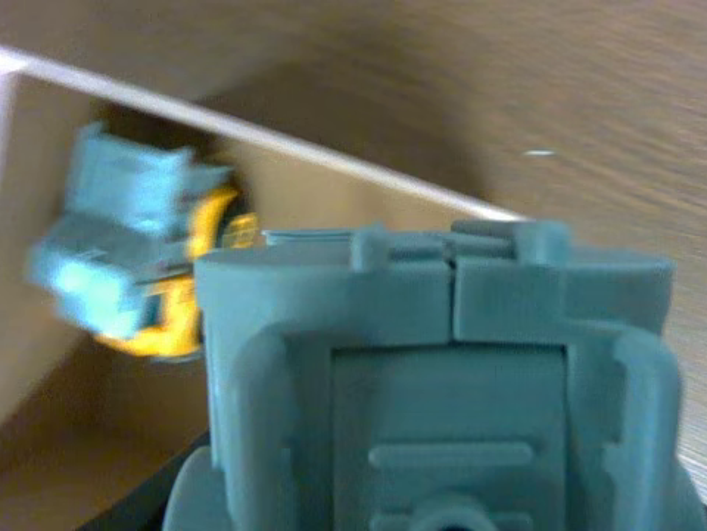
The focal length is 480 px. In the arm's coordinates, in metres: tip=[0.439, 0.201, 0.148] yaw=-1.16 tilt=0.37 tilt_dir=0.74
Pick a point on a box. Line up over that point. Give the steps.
Box: at (59, 418)
Where the gripper would land: (389, 439)
Offset right in the image ≈ -0.193 m
Offset up in the image ≈ -0.057 m, after correcting for the viewing angle (in raw pixels, the point is above the landing spot)
Image right, in the arm's axes = (cos(yaw), sin(yaw)) = (cos(-1.16), sin(-1.16)) = (0.399, -0.917)
Image up, in the arm's axes = (-sin(yaw), cos(yaw)) = (0.917, 0.399)
Move = offset right * image right + offset up * image up = -0.193 * (0.399, -0.917) + (-0.057) * (0.917, 0.399) = (-0.129, 0.154) m
Target = tip + move = (0.439, 0.201) + (-0.129, 0.154) = (0.310, 0.355) m
Distance to move = sqrt((-0.129)^2 + 0.154^2) = 0.201 m
Lined up already (within 0.02 m)? 0.201 >= 0.02, so no
